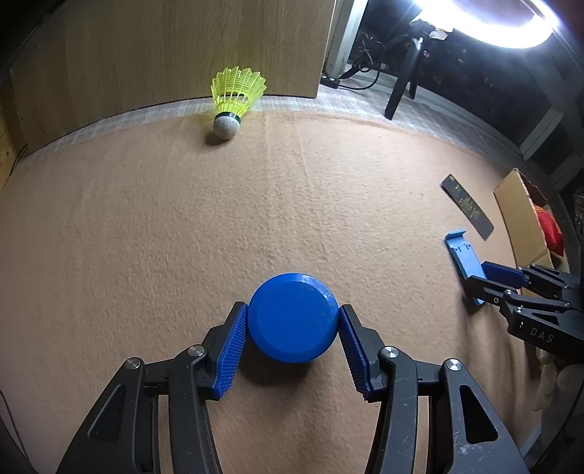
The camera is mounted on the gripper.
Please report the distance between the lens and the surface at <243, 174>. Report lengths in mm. 192 mm
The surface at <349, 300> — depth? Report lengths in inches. 6.2 in
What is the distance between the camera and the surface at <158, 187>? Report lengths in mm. 174 mm
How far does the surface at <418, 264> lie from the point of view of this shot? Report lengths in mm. 180 mm
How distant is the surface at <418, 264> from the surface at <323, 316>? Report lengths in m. 0.121 m
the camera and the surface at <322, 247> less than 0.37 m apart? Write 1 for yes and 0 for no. 1
